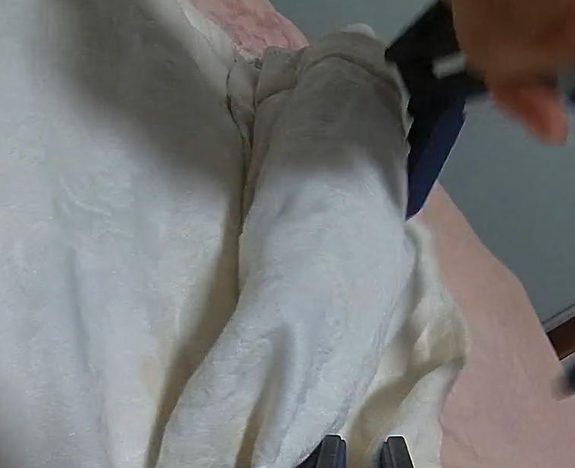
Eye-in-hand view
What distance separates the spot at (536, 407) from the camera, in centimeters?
Around 41.2 centimeters
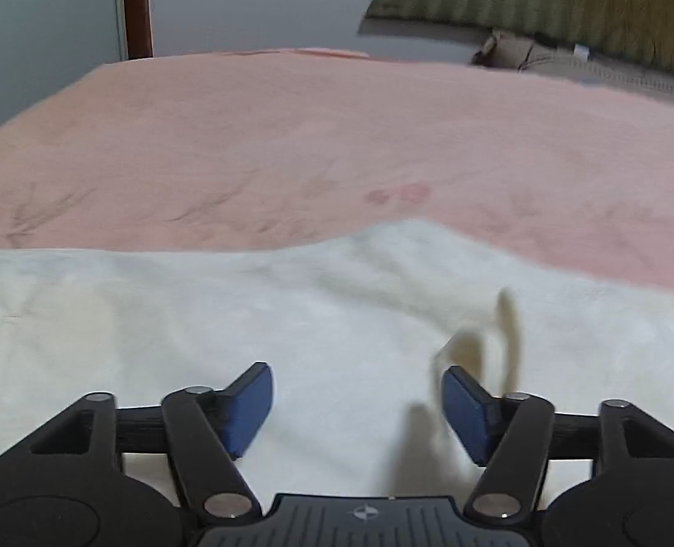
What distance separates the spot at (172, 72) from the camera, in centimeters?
Around 56.1 centimeters
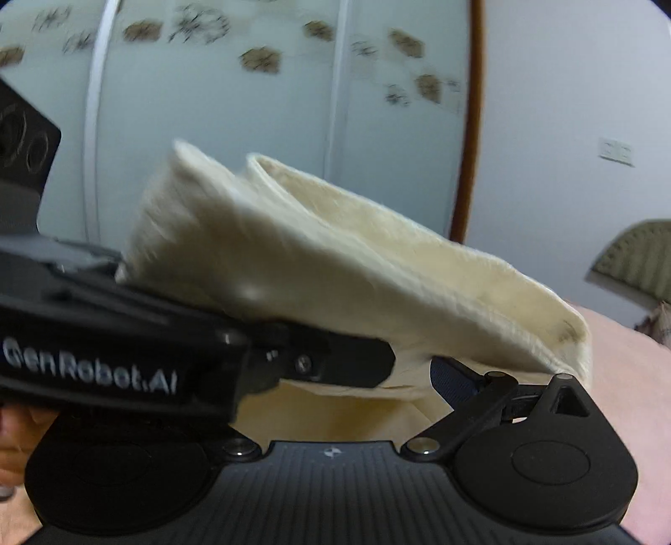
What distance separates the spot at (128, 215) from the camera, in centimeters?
Around 74.8 centimeters
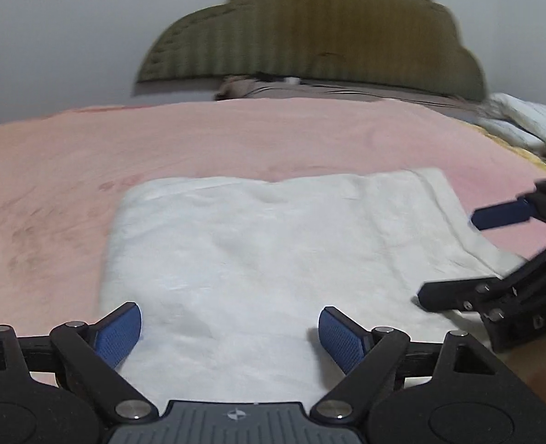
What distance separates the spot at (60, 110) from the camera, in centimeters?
Around 128.0 centimeters
